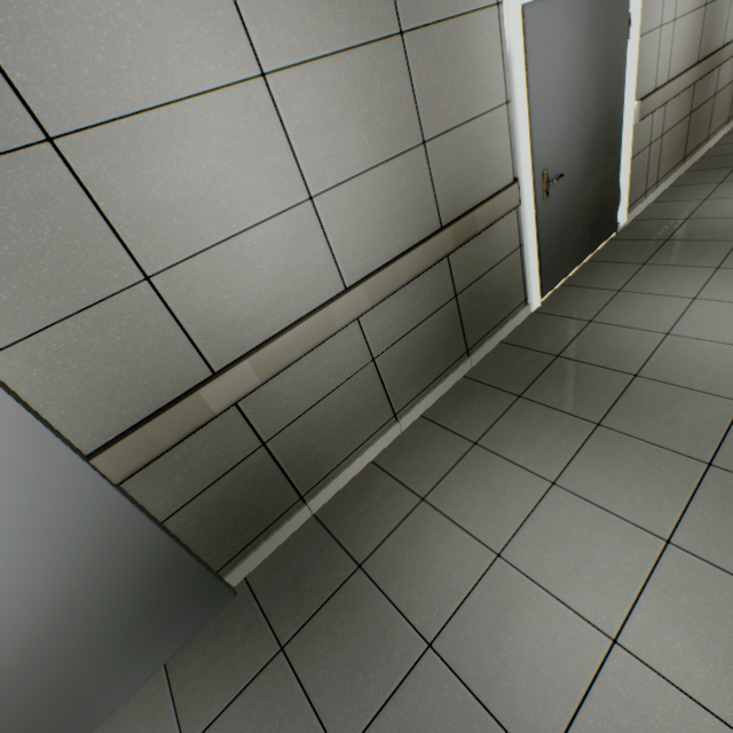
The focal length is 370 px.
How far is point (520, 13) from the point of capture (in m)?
2.22

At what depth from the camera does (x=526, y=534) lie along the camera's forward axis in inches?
70.7

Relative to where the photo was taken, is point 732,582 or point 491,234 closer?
point 732,582

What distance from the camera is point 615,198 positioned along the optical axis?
12.1 ft

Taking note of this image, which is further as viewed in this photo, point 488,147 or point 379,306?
point 488,147

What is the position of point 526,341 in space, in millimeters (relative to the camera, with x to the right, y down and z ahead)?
(1294, -199, 2969)

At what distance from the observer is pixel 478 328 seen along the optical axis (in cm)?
287

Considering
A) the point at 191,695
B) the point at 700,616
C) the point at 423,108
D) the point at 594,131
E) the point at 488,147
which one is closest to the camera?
the point at 700,616

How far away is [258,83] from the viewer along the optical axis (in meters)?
1.49

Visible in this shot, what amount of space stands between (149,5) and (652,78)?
14.6 ft

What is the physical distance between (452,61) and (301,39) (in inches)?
37.9

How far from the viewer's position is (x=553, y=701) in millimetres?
1314

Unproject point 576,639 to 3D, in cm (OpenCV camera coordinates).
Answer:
(82, 106, 143)

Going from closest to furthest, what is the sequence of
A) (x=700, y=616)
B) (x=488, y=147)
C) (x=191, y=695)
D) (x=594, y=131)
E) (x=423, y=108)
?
(x=700, y=616) < (x=191, y=695) < (x=423, y=108) < (x=488, y=147) < (x=594, y=131)

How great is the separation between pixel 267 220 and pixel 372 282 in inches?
25.7

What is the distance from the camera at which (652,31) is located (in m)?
3.28

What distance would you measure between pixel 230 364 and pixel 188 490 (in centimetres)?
66

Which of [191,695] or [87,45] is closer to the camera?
[87,45]

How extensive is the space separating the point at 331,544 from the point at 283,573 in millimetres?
301

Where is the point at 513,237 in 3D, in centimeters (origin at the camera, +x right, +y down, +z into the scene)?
(114, -100, 284)

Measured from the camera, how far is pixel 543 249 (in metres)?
3.12

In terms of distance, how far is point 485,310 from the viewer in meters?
2.87

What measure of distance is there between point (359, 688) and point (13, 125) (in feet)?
7.73
